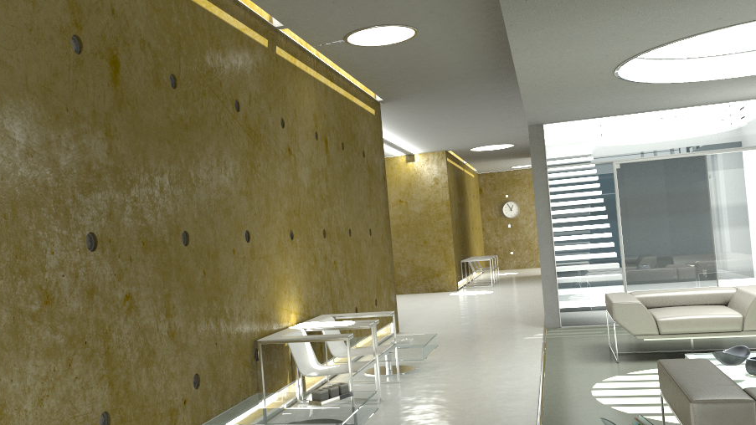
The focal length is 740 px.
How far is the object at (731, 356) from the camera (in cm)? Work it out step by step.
Edge pixels: (717, 359), (750, 350)
True size ≈ 25.4 cm
Apparent size = √((750 − 717)² + (359 − 350)²) = 34 px
Distance = focal length × true size / apparent size = 740 × 25.4 / 34 = 552.8 cm
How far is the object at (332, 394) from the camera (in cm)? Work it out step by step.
Edge pixels: (308, 401), (350, 390)
True size ≈ 29.2 cm
Apparent size = √((350 − 308)² + (401 − 390)²) = 43 px
Distance = focal length × true size / apparent size = 740 × 29.2 / 43 = 502.5 cm
